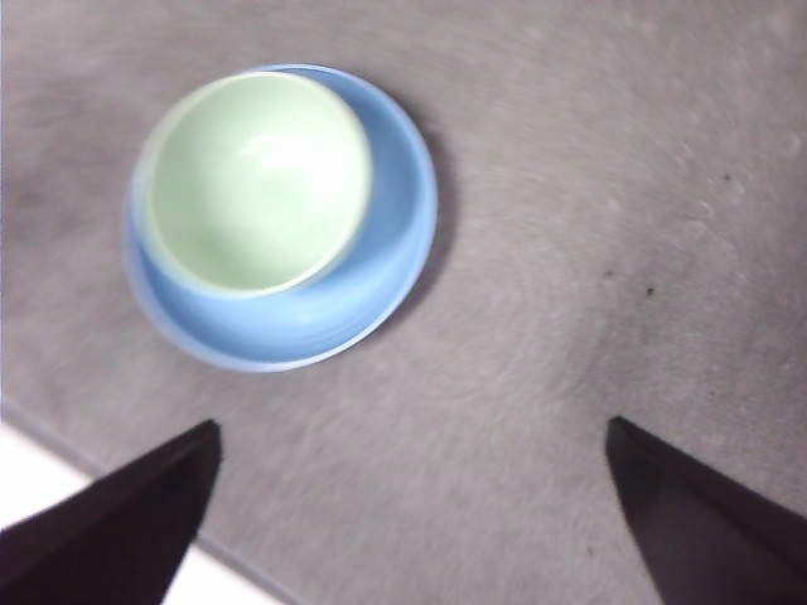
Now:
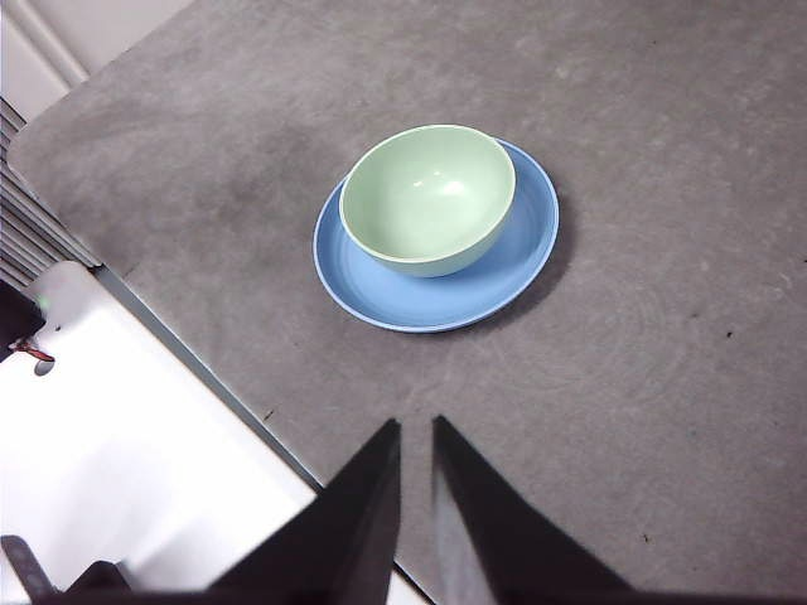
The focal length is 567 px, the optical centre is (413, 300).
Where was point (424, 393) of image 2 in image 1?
[322, 429]
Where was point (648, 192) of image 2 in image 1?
[536, 110]
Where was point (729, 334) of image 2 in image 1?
[650, 291]
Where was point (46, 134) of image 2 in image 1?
out of view
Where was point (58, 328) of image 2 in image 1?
out of view
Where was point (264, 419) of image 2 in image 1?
hidden
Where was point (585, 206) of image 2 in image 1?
[464, 143]
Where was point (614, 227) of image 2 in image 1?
[503, 168]
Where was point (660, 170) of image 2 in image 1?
[545, 76]
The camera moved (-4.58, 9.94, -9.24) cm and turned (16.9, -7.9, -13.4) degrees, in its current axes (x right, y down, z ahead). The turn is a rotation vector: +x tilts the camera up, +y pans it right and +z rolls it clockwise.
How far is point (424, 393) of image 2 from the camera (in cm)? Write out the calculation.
Same point in image 1: (322, 429)
Lens distortion: small
With the camera's turn undone = (322, 429) rotated by (-16.9, 7.9, 13.4) degrees = (344, 599)
Disparity in y = 599 - 393 = 206 px
Pixels from centre = 599 - 300 = 299 px
Depth = (focal length · move down - pixels from centre · move ahead) / disparity = (567 · 9.94 - 299 · (-9.24)) / 206 = (5635.98 - (-2762.76)) / 206 = 8398.74 / 206 = 40.8 cm
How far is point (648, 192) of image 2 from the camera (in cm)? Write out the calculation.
Same point in image 1: (536, 110)
Lens distortion: small
With the camera's turn undone = (536, 110) rotated by (-16.9, 7.9, 13.4) degrees = (635, 321)
Disparity in y = 321 - 192 = 129 px
Pixels from centre = 321 - 300 = 21 px
Depth = (focal length · move down - pixels from centre · move ahead) / disparity = (567 · 9.94 - 21 · (-9.24)) / 129 = (5635.98 - (-194.04)) / 129 = 5830.02 / 129 = 45.2 cm
